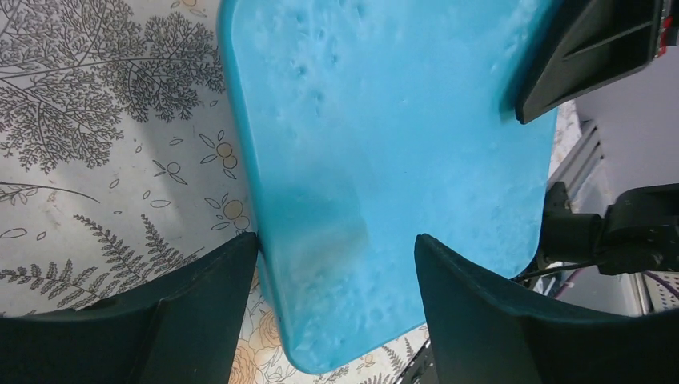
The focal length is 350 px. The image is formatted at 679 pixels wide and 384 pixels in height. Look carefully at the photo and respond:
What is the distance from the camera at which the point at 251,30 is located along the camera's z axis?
0.374 feet

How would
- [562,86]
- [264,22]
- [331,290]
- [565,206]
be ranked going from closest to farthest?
[264,22], [331,290], [562,86], [565,206]

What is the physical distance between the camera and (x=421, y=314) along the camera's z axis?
200mm

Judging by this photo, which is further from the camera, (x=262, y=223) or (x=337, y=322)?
(x=337, y=322)

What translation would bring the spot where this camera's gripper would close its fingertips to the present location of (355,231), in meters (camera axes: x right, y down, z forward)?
(0.009, -0.002, 0.012)

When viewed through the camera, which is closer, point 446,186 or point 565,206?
point 446,186

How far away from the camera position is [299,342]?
0.162 meters

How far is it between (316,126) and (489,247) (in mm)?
143

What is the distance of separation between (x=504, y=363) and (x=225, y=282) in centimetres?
8.0

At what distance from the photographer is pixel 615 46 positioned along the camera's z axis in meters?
0.188

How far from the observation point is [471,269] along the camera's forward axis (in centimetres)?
10.1

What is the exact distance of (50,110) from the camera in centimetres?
15.9

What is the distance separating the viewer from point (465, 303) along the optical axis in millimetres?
90

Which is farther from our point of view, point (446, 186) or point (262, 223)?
point (446, 186)

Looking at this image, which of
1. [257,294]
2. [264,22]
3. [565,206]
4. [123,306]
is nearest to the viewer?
[123,306]

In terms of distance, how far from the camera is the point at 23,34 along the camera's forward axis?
0.155 m

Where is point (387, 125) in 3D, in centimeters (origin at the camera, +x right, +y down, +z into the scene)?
(2.1, -3.2, 15.4)

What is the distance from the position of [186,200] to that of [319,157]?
0.096m

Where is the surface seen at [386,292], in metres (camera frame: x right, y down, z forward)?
(0.024, 0.051, 0.182)

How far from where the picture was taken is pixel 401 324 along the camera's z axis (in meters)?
0.193

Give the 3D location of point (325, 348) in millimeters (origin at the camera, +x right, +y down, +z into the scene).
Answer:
(-8, 76, 170)

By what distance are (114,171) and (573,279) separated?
58.2cm

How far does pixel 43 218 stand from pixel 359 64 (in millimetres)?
158

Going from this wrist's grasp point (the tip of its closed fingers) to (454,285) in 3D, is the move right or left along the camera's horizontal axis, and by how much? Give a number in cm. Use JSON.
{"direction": "right", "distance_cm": 3.5}

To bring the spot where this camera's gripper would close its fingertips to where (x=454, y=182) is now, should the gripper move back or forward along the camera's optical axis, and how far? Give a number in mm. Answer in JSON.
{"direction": "forward", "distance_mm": 36}

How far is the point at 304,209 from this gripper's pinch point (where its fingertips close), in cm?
1.9

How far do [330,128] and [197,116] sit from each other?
0.330 feet
